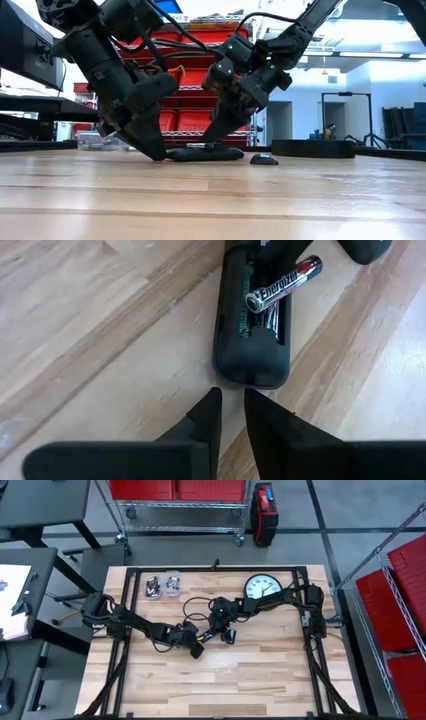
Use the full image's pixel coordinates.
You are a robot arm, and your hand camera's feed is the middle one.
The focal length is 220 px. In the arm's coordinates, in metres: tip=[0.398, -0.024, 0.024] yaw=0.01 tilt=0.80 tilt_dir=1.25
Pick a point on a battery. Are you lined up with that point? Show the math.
Battery: pixel (283, 282)
Where the gripper would land if lowered vertically: (233, 400)
Error right in the picture ≈ 0.015 m
Error up in the picture ≈ 0.052 m
Picture right, in the arm's axes = (cos(yaw), sin(yaw)) = (cos(0.01), sin(0.01)) = (1.000, 0.010)
Picture up, in the arm's axes = (-sin(yaw), cos(yaw)) = (-0.010, 1.000)
Move = error right × picture right + error up × picture up = 0.015 × (1.000, 0.010) + 0.052 × (-0.010, 1.000) = (0.014, 0.052) m
Goal = tip + move = (0.398, -0.024) + (0.014, 0.052) = (0.412, 0.028) m
Distance to move = √(0.014² + 0.052²) = 0.054 m
Lined up (within 0.02 m)? 0.054 ≥ 0.02, so no
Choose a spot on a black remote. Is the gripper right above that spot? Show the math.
Black remote: pixel (252, 367)
Where the gripper would land if lowered vertically: (233, 400)
Error right in the picture ≈ 0.004 m
Error up in the picture ≈ 0.013 m
Picture right, in the arm's axes = (cos(yaw), sin(yaw)) = (cos(0.01), sin(0.01)) = (1.000, 0.010)
Picture up, in the arm's axes = (-sin(yaw), cos(yaw)) = (-0.010, 1.000)
Move = error right × picture right + error up × picture up = 0.004 × (1.000, 0.010) + 0.013 × (-0.010, 1.000) = (0.004, 0.013) m
Goal = tip + move = (0.398, -0.024) + (0.004, 0.013) = (0.402, -0.011) m
Distance to move = √(0.004² + 0.013²) = 0.014 m
Lined up (within 0.02 m)? 0.014 < 0.02, so yes
